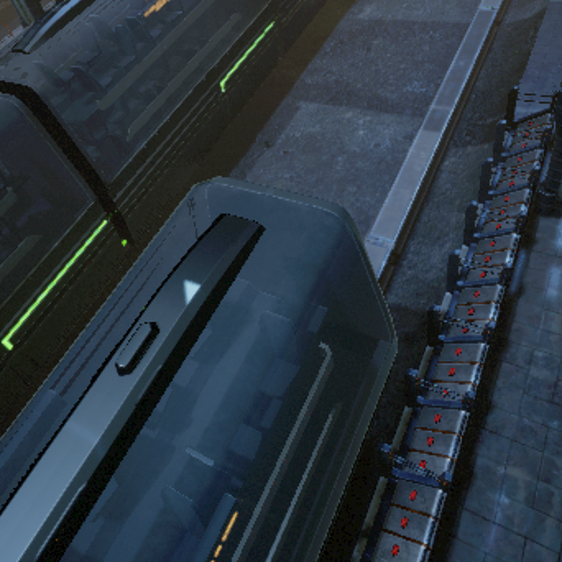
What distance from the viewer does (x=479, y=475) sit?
874cm

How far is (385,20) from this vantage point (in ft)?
60.1

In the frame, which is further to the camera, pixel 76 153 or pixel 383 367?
pixel 76 153

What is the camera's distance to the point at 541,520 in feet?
27.3

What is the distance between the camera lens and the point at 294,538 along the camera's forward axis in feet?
23.9

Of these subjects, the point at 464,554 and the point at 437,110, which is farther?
the point at 437,110

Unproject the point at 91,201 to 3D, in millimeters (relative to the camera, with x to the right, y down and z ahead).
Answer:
(-4048, -1728, 10732)

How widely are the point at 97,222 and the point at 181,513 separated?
7467 millimetres

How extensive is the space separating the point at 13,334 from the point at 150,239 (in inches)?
197

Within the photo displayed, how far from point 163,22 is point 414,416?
10265 millimetres

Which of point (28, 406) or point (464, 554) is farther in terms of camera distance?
point (28, 406)

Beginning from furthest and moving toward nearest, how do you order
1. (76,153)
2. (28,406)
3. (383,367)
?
(28,406)
(76,153)
(383,367)

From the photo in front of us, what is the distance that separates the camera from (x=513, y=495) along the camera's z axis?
8.53 m

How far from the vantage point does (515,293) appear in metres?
10.3

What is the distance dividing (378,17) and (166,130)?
10880 millimetres

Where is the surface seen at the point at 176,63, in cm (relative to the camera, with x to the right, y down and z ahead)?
(-314, -656, 1478)

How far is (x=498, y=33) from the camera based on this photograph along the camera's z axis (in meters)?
16.5

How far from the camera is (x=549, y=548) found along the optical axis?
8.12 m

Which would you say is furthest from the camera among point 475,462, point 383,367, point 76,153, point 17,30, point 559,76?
point 17,30

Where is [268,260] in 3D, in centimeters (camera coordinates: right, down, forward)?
(-20, -34, 741)

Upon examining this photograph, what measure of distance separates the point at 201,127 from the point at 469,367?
28.3ft

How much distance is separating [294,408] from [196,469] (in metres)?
1.87

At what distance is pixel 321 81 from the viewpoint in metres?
16.9
